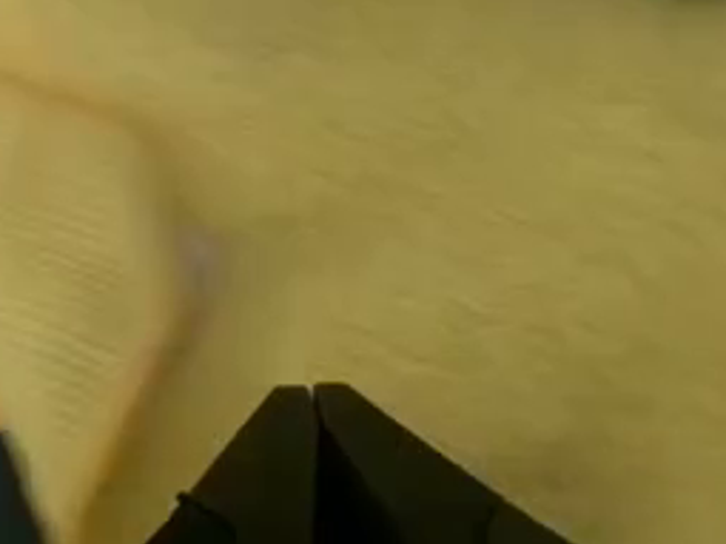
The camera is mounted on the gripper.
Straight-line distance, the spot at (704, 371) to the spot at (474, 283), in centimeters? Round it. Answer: 3 centimetres
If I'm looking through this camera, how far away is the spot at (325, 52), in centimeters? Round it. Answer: 13 centimetres
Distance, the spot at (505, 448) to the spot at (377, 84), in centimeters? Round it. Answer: 5 centimetres
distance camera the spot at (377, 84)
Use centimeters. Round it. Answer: 13 centimetres
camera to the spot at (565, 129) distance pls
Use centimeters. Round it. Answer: 12 centimetres
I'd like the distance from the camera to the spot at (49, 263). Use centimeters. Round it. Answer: 13 centimetres
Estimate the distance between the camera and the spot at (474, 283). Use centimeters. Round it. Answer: 12 centimetres
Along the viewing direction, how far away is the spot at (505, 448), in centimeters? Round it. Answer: 11 centimetres
